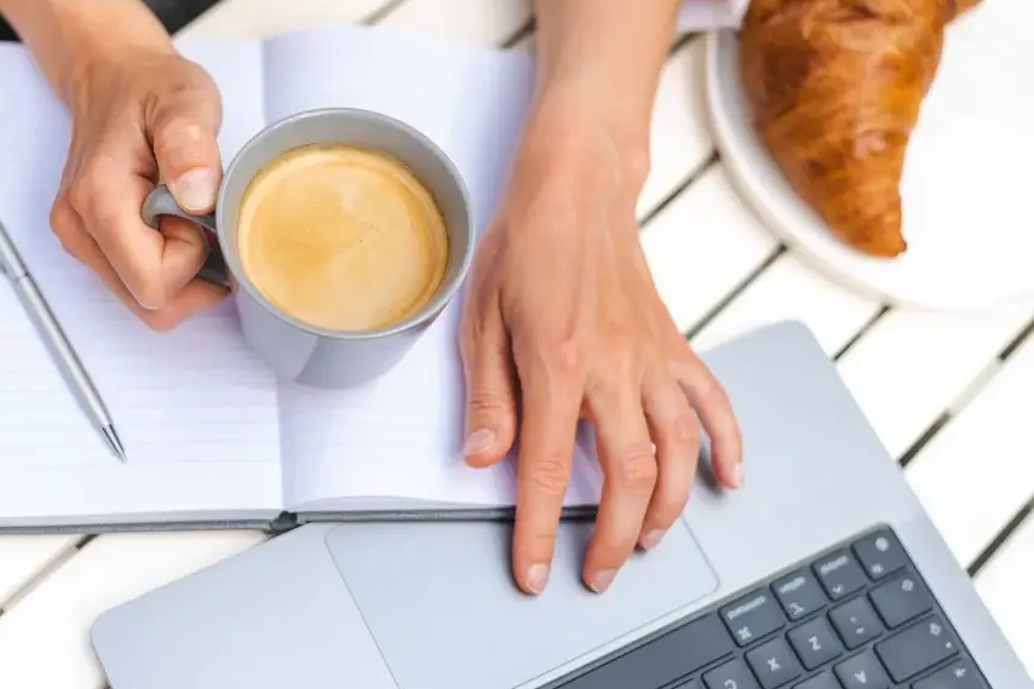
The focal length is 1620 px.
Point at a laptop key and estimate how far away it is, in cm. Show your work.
Location: (917, 648)
Edges: (883, 662), (951, 632)
Span in pixels = √((951 − 883)² + (662 − 632)²) = 74 px
True span ≈ 3.0 cm
Depth = focal length × true span / span in pixels = 1620 × 3.0 / 74 = 65.7 cm
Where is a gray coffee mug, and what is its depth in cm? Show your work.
Location: (297, 334)
Edges: (279, 377), (375, 114)
Span in pixels = √((375 − 279)² + (377 − 114)²) = 280 px
True span ≈ 10.2 cm
Depth = focal length × true span / span in pixels = 1620 × 10.2 / 280 = 59.0 cm
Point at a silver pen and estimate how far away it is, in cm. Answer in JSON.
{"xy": [34, 304], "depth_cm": 64.4}
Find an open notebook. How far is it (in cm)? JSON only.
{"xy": [187, 375], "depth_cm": 64.4}
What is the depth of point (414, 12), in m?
0.748
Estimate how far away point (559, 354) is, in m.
0.656
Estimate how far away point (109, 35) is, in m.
0.678
